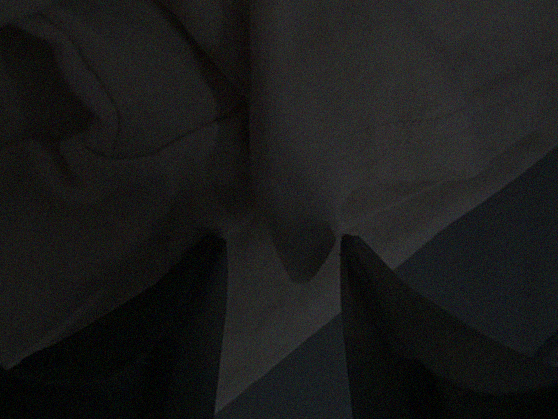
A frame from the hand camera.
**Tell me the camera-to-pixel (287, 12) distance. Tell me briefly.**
Looking through the camera, pixel (287, 12) is about 118 millimeters away.

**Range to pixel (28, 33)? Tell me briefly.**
From the lens, pixel (28, 33) is about 100 millimeters away.

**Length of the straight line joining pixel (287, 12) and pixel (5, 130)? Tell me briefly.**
As the crow flies, pixel (287, 12) to pixel (5, 130) is 59 millimeters.

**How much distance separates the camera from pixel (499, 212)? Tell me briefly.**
Pixel (499, 212) appears at a camera distance of 244 millimeters.

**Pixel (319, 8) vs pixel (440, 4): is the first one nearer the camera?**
yes

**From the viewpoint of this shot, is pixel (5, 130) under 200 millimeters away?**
yes

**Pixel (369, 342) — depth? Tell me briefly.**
From the viewpoint of this photo, pixel (369, 342) is 85 millimeters away.

